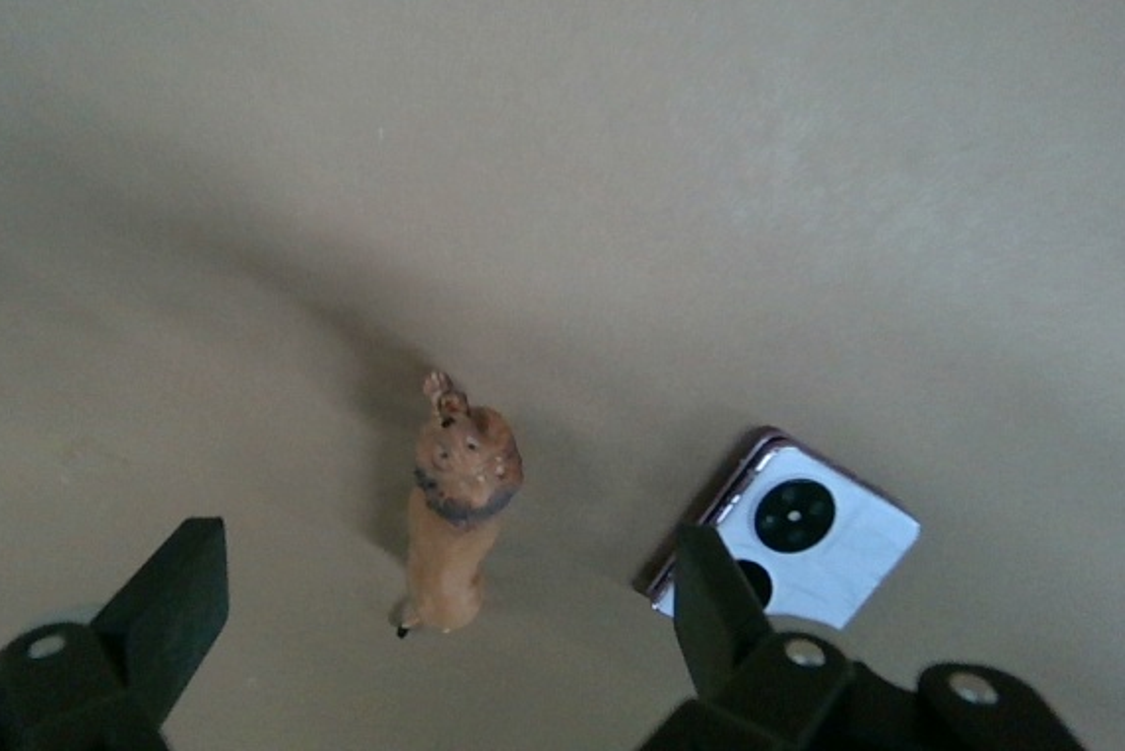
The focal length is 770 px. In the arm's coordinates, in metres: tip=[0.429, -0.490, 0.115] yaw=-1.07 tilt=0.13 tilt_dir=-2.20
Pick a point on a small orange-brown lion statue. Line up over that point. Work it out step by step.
Small orange-brown lion statue: at (454, 503)
Going straight down, the gripper lands at: (453, 472)
Offset right in the picture ≈ 0.000 m
Offset up in the picture ≈ -0.010 m
Picture right, in the arm's axes = (cos(yaw), sin(yaw)) = (cos(-1.07), sin(-1.07)) = (0.480, -0.877)
Picture up, in the arm's axes = (-sin(yaw), cos(yaw)) = (0.877, 0.480)
Move = offset right × picture right + offset up × picture up = 0.000 × (0.480, -0.877) + (-0.010) × (0.877, 0.480) = (-0.009, -0.005) m
New position = tip + move = (0.429, -0.490) + (-0.009, -0.005) = (0.420, -0.495) m
Distance to move = √((-0.009)² + (-0.005)²) = 0.010 m
Already lined up (within 0.02 m)? 0.010 < 0.02, so yes
